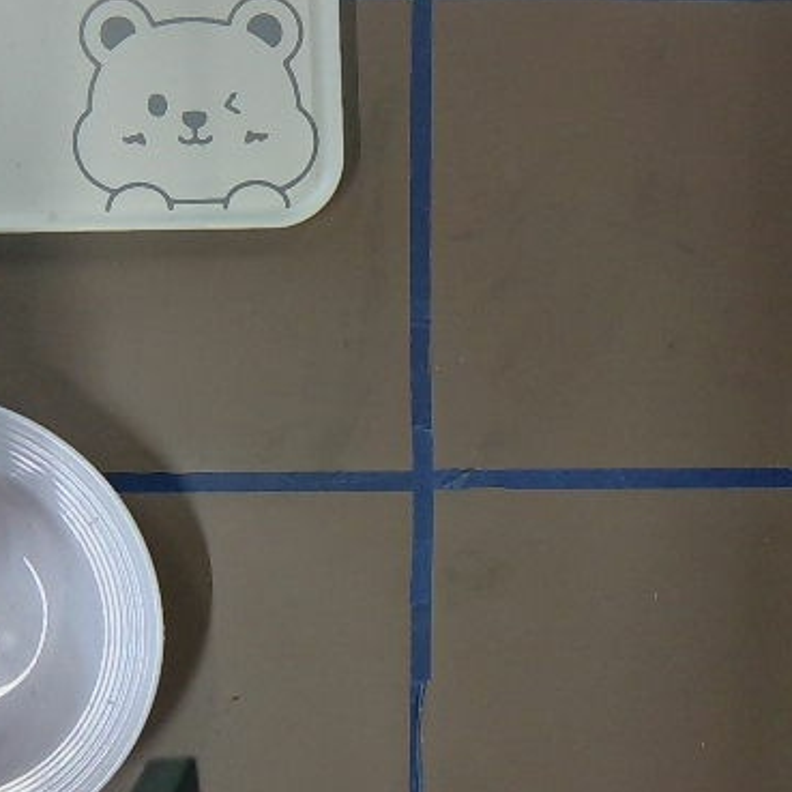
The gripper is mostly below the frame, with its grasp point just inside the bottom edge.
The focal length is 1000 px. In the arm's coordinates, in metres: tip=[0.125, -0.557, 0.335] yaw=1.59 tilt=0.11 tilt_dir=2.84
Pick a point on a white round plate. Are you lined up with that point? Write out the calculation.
White round plate: at (1, 711)
Going straight down, the gripper lands at: (426, 527)
Error right in the image ≈ -0.211 m
Error up in the image ≈ -0.085 m
Image right, in the arm's axes = (cos(yaw), sin(yaw)) = (cos(1.59), sin(1.59)) = (-0.019, 1.000)
Image up, in the arm's axes = (-sin(yaw), cos(yaw)) = (-1.000, -0.019)
Move = error right * image right + error up * image up = -0.211 * (-0.019, 1.000) + (-0.085) * (-1.000, -0.019) = (0.089, -0.209) m
Target = tip + move = (0.125, -0.557) + (0.089, -0.209) = (0.214, -0.766) m
Distance to move = sqrt(0.089^2 + (-0.209)^2) = 0.227 m
Lined up (within 0.02 m)? 0.227 >= 0.02, so no
